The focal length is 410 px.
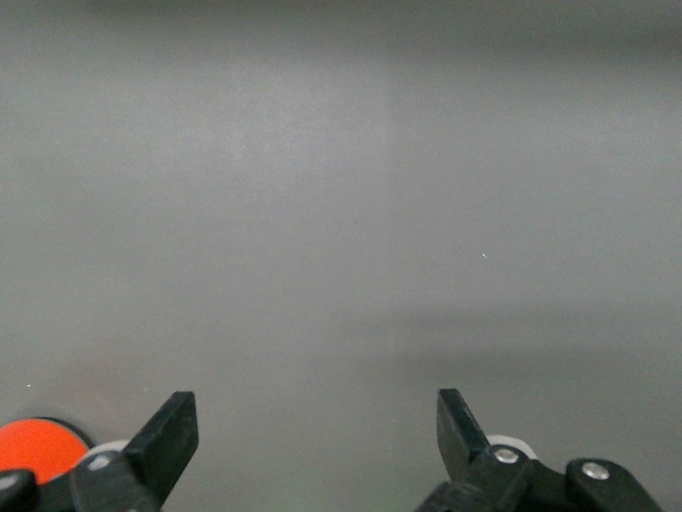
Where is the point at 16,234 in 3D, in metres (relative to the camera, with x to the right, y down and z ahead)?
(-0.486, -0.039, 0.607)

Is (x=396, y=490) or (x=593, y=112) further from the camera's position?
(x=396, y=490)

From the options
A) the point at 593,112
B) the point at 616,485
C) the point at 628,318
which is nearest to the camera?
the point at 616,485

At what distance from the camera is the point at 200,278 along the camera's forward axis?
0.61 m

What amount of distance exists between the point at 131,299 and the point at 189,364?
0.13 metres

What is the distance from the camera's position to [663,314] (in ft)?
1.95

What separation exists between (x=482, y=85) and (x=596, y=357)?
42.7 cm

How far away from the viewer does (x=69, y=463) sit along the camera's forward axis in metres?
0.63

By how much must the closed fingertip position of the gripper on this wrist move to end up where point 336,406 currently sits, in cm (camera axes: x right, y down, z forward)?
(-0.2, 16.1, 46.4)

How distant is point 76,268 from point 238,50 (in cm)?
39.6

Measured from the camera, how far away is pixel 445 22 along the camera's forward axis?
54.9 cm

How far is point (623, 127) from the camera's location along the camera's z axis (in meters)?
0.56

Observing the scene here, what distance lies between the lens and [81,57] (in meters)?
0.57

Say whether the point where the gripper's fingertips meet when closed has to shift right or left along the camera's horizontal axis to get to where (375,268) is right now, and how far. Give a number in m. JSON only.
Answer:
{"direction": "right", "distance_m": 0.055}

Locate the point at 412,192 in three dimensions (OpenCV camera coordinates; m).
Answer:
(0.097, -0.096, 0.582)

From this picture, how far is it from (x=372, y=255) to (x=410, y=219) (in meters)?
0.07

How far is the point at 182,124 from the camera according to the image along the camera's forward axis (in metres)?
0.58

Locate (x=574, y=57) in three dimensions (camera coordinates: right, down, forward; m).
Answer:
(0.310, -0.274, 0.551)

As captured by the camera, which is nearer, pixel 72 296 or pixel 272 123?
pixel 272 123

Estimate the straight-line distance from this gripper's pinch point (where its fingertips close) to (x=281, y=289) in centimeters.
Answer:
45.0

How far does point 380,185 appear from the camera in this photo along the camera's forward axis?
1.909 feet

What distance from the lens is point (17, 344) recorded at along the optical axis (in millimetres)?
630

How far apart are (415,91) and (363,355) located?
0.38 m

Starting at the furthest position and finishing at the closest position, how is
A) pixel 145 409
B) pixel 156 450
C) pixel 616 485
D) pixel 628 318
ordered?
pixel 145 409
pixel 628 318
pixel 156 450
pixel 616 485

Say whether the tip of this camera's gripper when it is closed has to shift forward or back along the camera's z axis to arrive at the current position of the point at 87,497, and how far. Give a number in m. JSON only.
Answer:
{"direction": "back", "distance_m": 0.064}

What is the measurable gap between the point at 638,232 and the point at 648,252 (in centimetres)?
3.3
